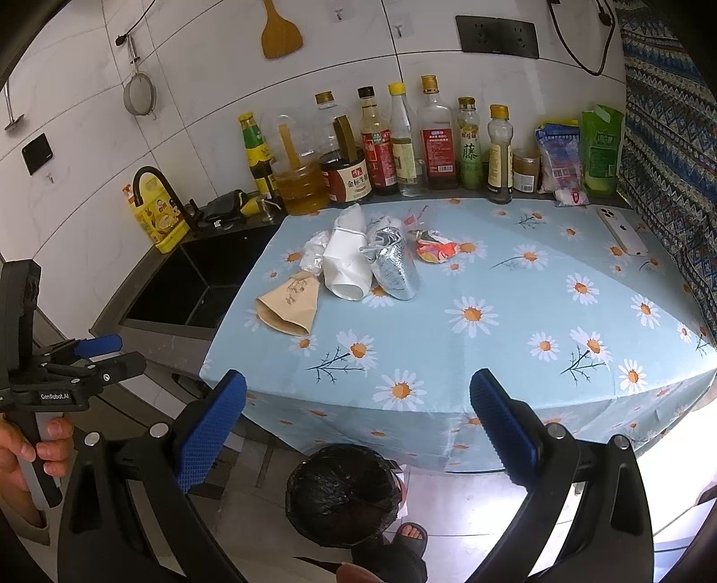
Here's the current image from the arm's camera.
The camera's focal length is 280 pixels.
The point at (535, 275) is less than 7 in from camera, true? no
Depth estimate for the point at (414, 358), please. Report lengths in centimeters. Roughly 30.7 cm from the viewpoint.
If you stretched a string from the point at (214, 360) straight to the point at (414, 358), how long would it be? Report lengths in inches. approx 11.4 in
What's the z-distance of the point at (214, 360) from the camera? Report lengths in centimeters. About 37.2 cm from the camera.
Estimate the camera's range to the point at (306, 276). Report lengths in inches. Close to 14.9 in.
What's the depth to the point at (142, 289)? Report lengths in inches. 24.0 in or so.
